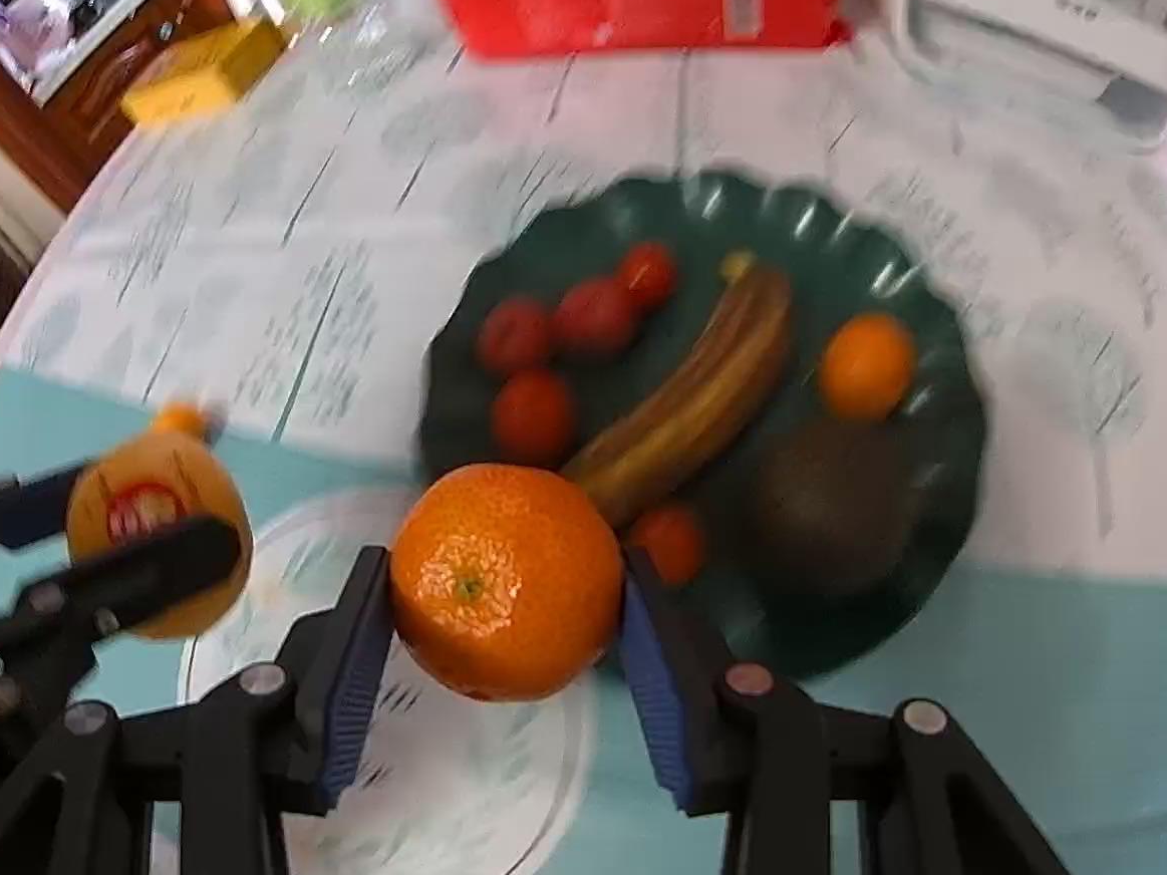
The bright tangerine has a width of 4 cm.
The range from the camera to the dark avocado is 17 cm.
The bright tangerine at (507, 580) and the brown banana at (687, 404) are 13 cm apart.
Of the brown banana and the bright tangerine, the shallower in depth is the bright tangerine.
